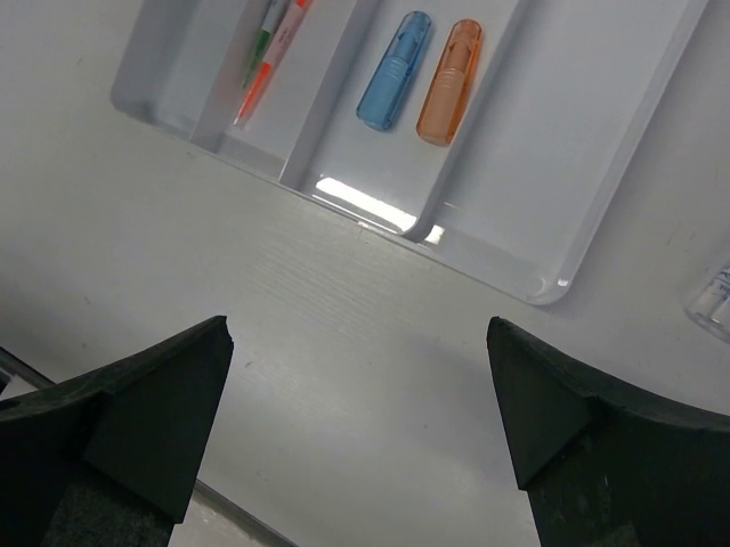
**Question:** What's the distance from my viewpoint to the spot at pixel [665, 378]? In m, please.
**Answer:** Around 0.29 m

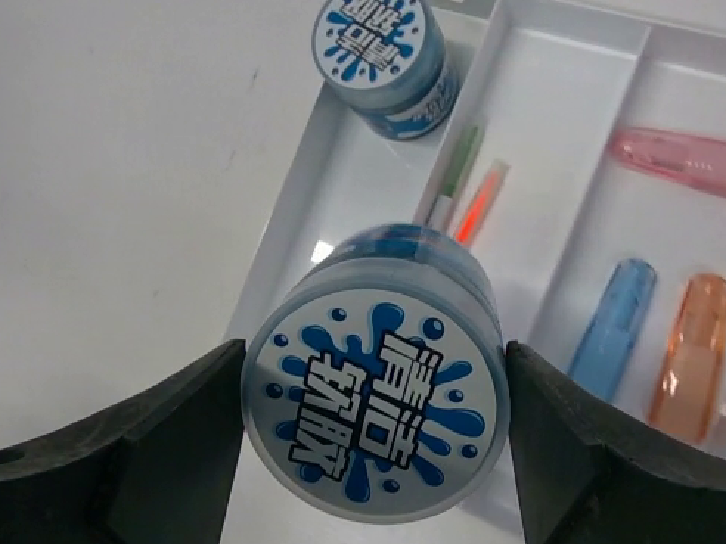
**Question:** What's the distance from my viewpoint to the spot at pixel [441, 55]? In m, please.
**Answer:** Around 0.30 m

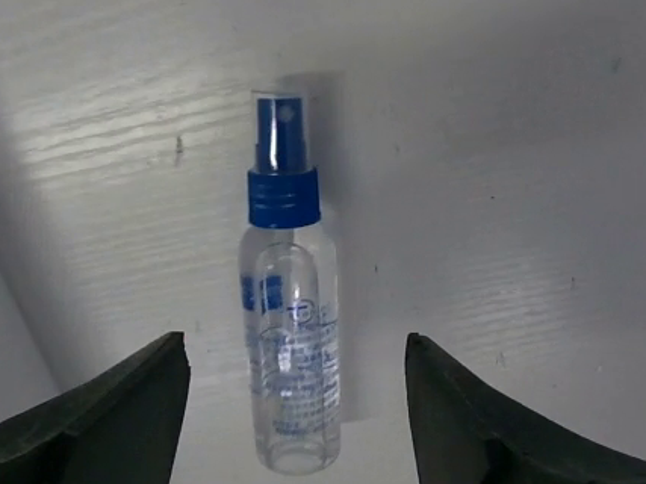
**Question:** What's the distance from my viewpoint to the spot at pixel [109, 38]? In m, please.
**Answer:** Around 0.19 m

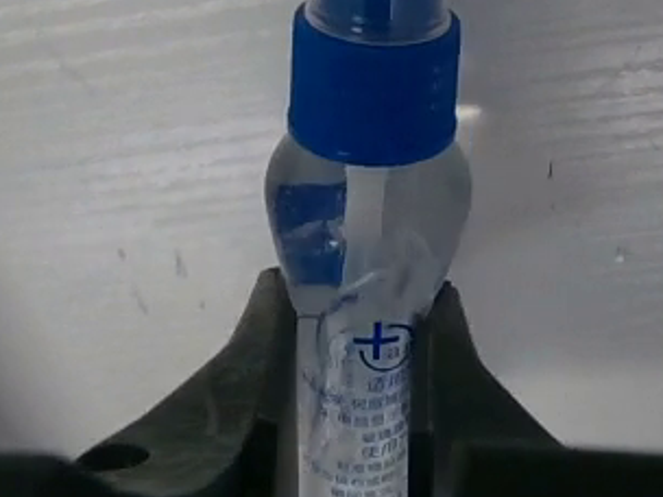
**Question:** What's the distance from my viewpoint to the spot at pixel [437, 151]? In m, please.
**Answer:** Around 0.12 m

